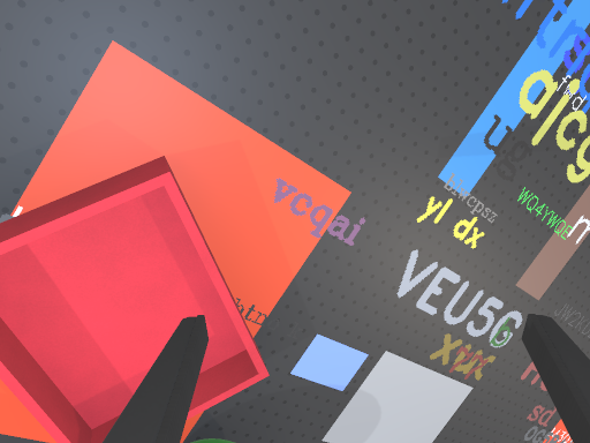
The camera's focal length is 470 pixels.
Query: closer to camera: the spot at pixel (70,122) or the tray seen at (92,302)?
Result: spot at pixel (70,122)
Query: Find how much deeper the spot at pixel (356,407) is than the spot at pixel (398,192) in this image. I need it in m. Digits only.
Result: 0.050
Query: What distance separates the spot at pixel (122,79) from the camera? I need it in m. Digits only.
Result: 0.172
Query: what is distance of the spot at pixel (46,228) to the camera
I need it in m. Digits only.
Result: 0.162
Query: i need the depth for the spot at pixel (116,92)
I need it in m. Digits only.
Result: 0.173
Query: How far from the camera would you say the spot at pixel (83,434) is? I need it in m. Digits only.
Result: 0.212
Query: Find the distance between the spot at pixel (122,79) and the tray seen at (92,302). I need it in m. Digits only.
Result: 0.092
